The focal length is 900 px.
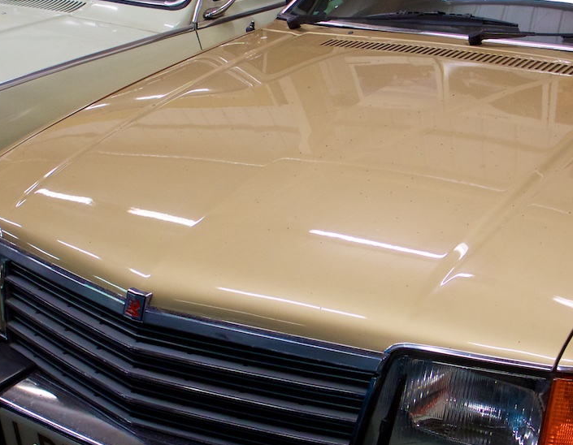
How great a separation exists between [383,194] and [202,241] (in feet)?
1.16

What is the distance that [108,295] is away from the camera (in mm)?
1696

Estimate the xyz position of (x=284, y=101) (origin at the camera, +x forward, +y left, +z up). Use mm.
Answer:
(2212, 3, 298)

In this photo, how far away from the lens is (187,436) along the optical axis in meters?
1.67

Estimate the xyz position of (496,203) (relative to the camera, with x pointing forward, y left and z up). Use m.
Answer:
(1.65, -0.39, 0.04)

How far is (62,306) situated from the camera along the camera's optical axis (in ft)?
5.98

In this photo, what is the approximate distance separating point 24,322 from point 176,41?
1454 mm

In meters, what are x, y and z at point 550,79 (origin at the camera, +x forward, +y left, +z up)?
(2.21, -0.67, 0.36)

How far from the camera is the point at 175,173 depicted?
190 centimetres

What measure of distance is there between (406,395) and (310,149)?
668 millimetres

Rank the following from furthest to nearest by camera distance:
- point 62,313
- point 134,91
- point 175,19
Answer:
point 175,19 > point 134,91 > point 62,313

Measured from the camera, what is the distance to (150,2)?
323cm

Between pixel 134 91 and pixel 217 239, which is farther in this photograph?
pixel 134 91

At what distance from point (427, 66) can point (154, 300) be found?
1091 millimetres

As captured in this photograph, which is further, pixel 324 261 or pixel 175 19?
pixel 175 19

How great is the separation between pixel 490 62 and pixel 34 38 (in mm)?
1560

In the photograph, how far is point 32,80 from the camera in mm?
2783

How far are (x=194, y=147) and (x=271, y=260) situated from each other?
0.52 meters

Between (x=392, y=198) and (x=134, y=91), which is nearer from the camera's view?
(x=392, y=198)

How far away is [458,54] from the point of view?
2.42 meters

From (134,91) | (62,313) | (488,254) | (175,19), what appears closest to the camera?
(488,254)

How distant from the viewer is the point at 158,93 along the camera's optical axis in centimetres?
240

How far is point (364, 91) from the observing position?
2217mm
